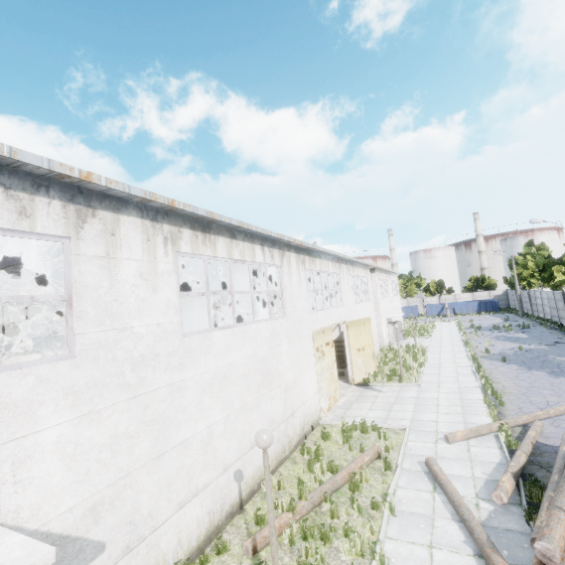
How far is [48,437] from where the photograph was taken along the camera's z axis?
5054 millimetres

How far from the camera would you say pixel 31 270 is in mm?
8658

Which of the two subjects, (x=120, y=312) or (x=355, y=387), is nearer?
(x=120, y=312)

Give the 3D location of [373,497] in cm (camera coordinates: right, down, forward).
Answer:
(235, 551, 818)

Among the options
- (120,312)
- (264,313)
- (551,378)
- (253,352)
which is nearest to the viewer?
(120,312)

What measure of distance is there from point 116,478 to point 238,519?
413 centimetres

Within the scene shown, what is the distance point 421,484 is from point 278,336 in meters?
6.22

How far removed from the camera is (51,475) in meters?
5.04

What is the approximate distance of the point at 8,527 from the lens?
4534 mm

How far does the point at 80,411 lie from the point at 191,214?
191 inches

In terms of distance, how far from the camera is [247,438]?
9494mm

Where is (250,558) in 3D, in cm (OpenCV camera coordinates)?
(-68, 606, 714)

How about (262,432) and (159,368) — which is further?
(159,368)

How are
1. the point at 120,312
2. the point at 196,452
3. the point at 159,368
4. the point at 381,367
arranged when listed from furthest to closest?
1. the point at 381,367
2. the point at 196,452
3. the point at 159,368
4. the point at 120,312

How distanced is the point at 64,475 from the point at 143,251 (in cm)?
413

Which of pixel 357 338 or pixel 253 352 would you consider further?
pixel 357 338

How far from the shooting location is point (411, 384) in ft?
59.4

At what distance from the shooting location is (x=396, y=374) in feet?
66.8

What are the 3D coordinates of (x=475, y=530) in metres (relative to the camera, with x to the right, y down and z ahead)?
(4.07, 5.23, 6.69)

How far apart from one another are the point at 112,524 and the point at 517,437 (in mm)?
12369

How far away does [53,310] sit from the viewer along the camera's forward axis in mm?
20279

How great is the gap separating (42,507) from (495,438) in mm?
12839

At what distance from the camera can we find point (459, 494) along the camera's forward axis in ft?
25.8
